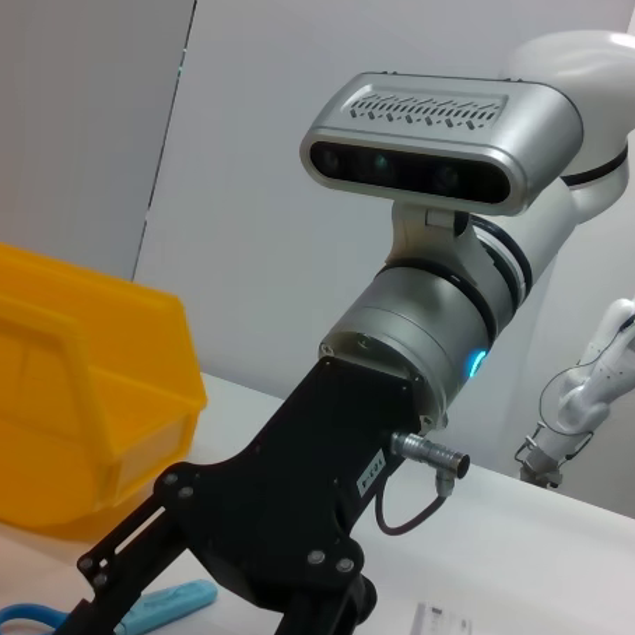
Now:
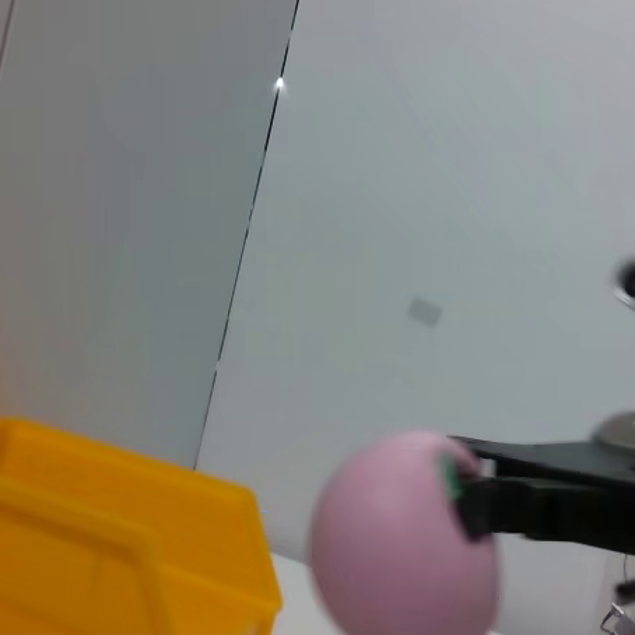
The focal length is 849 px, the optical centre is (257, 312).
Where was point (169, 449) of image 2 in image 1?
[103, 274]
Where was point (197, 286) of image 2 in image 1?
[131, 105]
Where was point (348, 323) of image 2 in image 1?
[286, 151]
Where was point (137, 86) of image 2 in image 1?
out of view
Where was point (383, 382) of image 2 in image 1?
[318, 211]
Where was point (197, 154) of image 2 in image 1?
out of view
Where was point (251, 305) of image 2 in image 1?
[187, 131]
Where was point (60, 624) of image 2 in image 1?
out of view
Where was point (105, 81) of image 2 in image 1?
out of view
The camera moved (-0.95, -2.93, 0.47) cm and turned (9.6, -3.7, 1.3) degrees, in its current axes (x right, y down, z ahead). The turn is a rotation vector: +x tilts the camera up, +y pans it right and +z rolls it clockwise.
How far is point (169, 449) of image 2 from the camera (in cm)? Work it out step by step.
Match in image 1: (103, 274)
Lens distortion: small
Without the rotation = (103, 274) rotated by (-9.6, 3.7, -1.3) degrees = (159, 419)
Shift in y = 419 − 449 = -30 px
Pixels from centre = 419 − 312 = 107 px
Depth = (focal length × move down − pixels from centre × move ahead) / shift = (849 × (-2.93) − 107 × 0.47) / (-30) = (-2487.57 − 50.29) / (-30) = -2537.86 / (-30) = 84.6 cm
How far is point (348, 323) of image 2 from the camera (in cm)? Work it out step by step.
Match in image 1: (286, 151)
Lens distortion: small
Without the rotation = (286, 151) rotated by (-9.6, 3.7, -1.3) degrees = (338, 294)
Shift in y = 294 − 323 = -29 px
Pixels from centre = 294 − 312 = -18 px
Depth = (focal length × move down − pixels from centre × move ahead) / shift = (849 × (-2.93) − (-18) × 0.47) / (-29) = (-2487.57 − (-8.46)) / (-29) = -2479.11 / (-29) = 85.5 cm
